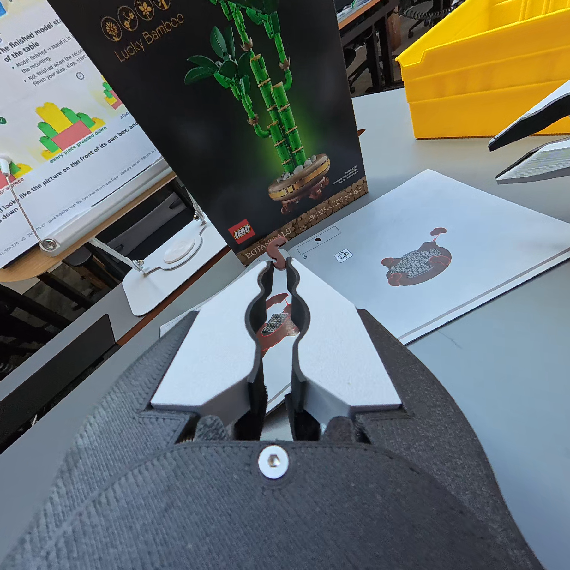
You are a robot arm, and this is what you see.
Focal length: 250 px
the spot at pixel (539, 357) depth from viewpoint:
15.5 cm
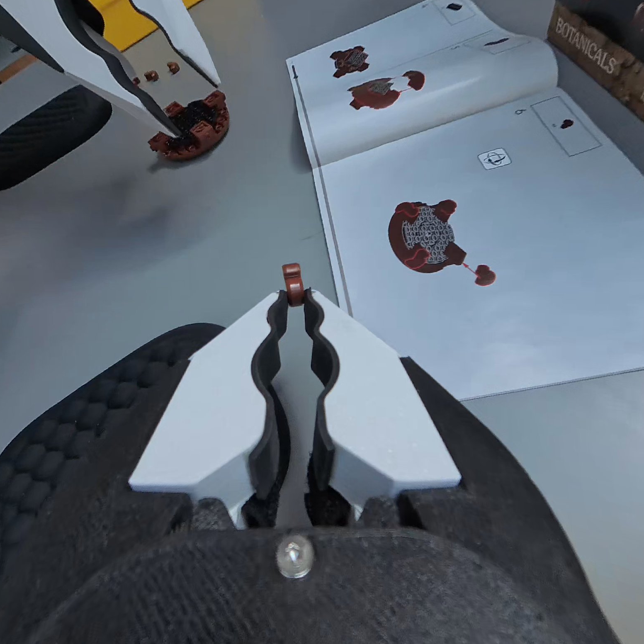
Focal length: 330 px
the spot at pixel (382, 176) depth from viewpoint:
24.5 cm
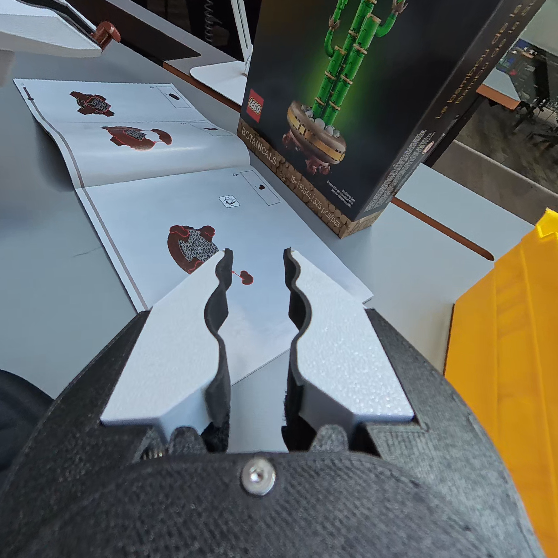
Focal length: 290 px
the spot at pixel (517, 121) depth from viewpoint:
473.3 cm
